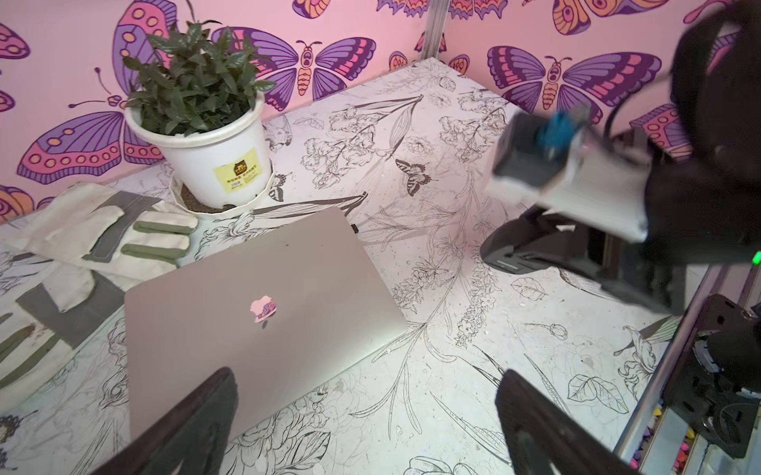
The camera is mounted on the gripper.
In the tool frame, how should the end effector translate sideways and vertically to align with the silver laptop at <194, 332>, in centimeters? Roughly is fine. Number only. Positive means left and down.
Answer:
21, 16
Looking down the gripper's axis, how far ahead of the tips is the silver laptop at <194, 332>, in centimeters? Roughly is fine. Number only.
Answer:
18
